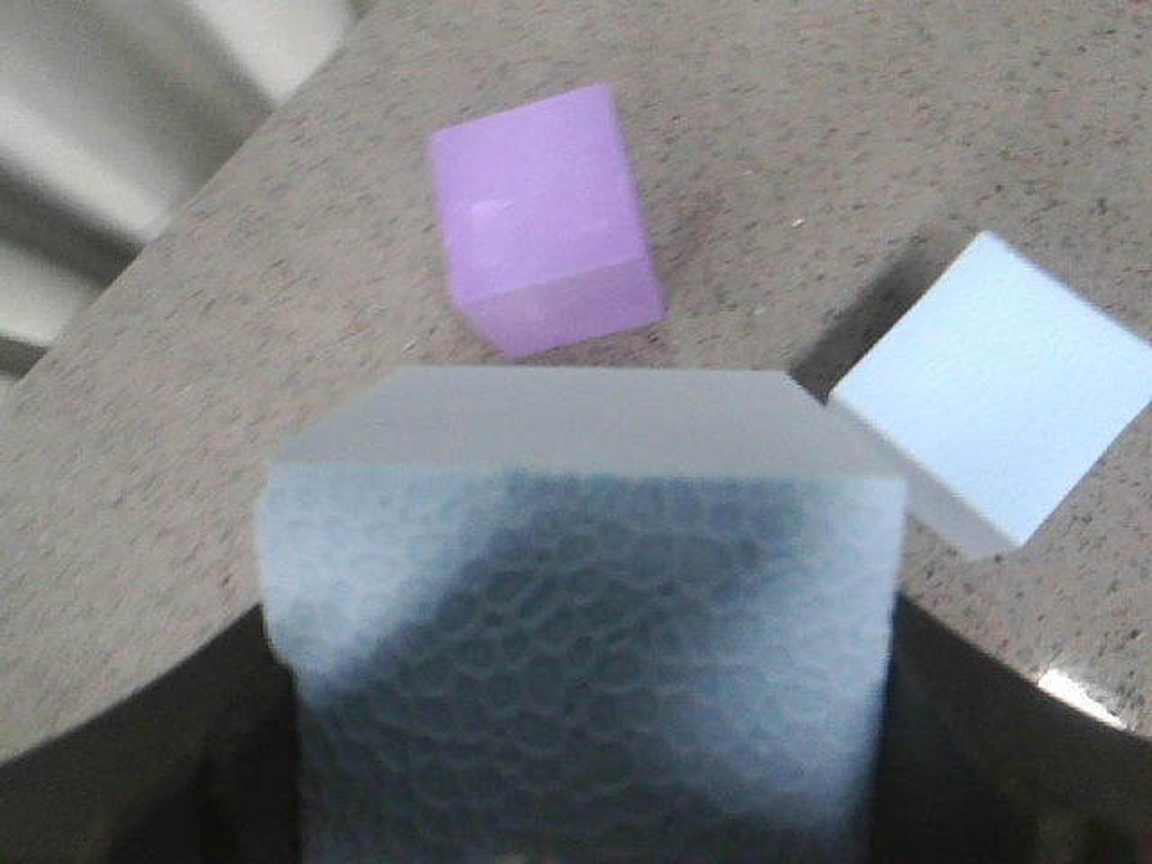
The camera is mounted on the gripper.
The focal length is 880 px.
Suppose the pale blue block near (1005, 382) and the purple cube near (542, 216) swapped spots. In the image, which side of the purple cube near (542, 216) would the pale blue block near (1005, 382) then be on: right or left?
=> Left.
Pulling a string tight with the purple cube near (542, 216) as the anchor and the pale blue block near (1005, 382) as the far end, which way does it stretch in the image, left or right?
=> Right.
